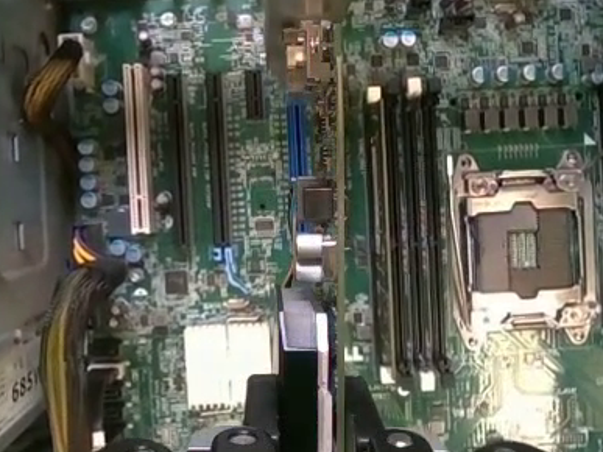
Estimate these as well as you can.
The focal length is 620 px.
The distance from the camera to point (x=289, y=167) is 31.4 centimeters.
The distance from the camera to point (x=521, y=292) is 32.8 centimeters.
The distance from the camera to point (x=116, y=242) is 31.0 centimeters.
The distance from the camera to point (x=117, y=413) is 31.7 centimeters.
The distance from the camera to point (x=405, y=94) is 31.3 centimeters.
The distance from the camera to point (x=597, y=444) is 33.8 centimeters.
